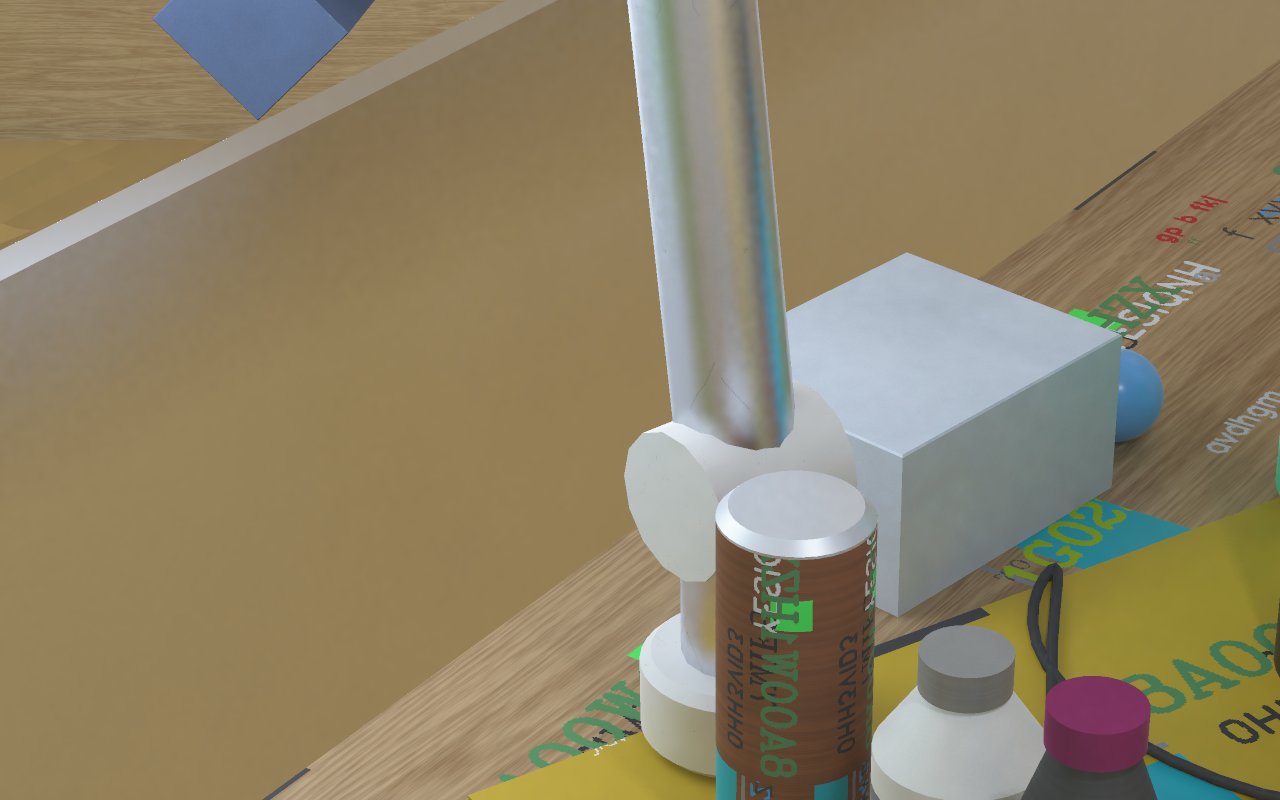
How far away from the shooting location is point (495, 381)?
1.50 meters

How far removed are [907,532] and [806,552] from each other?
200mm

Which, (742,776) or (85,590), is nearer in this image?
(742,776)

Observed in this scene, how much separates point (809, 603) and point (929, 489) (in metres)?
0.20

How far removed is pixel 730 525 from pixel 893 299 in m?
0.30

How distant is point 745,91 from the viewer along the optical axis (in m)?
1.01

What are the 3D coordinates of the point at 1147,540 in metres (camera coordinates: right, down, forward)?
(0.205, 0.057, 1.245)

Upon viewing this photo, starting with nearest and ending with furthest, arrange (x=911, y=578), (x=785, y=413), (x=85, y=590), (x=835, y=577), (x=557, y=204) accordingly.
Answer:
(x=835, y=577), (x=785, y=413), (x=911, y=578), (x=85, y=590), (x=557, y=204)

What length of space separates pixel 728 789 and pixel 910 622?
0.17 metres

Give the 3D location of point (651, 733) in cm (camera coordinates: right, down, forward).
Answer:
(0.4, 12.0, 111.2)

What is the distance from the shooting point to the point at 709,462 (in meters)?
1.04

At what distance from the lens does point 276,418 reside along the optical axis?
1363 millimetres

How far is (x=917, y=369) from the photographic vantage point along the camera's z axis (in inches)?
48.14

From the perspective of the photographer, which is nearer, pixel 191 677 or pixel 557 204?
pixel 191 677

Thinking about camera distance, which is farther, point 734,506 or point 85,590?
point 85,590

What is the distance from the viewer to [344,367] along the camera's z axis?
1.39 meters

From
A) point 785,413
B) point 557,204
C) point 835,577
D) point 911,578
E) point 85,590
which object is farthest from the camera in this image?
point 557,204

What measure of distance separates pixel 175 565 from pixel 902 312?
1.093ft

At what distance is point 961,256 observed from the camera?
1875 mm

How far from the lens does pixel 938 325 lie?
125.6 cm

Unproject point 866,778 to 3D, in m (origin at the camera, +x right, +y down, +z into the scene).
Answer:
(0.077, 0.128, 1.047)

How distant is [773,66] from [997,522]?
0.47 metres

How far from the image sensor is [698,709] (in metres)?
1.09
